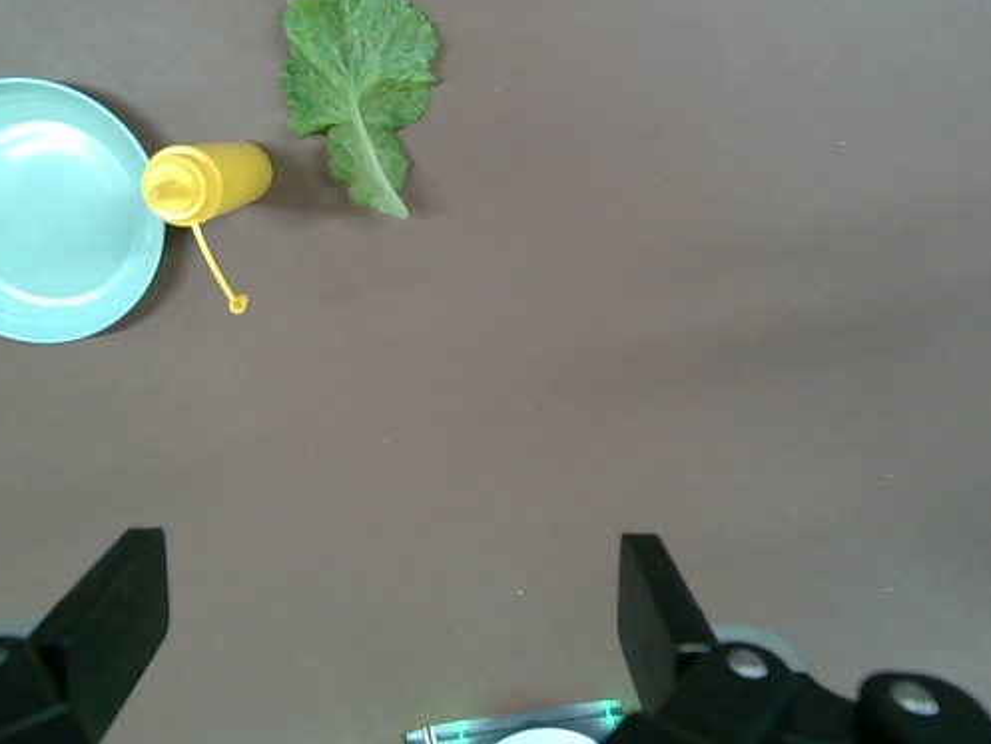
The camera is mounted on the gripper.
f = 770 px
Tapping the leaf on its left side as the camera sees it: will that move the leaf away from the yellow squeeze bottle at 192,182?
yes
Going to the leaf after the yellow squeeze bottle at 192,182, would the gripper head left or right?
right
